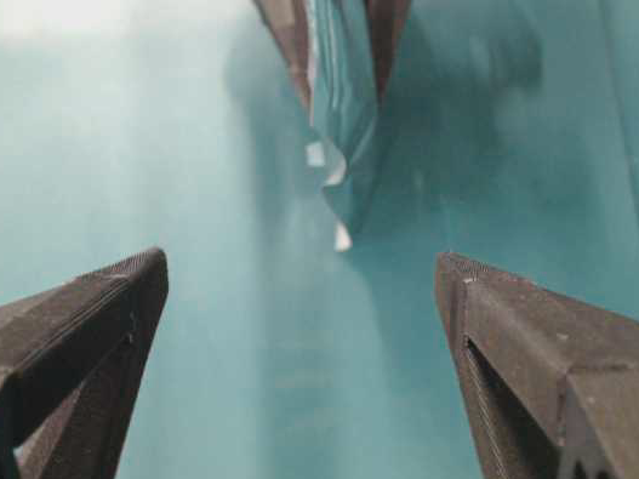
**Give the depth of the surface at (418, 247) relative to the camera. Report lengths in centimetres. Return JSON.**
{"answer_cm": 38.8}

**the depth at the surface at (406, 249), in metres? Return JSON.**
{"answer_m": 0.389}

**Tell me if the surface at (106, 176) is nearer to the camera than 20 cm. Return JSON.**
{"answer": false}

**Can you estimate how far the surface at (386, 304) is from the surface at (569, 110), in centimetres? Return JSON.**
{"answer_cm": 13.8}

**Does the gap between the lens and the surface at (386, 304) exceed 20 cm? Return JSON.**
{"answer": true}

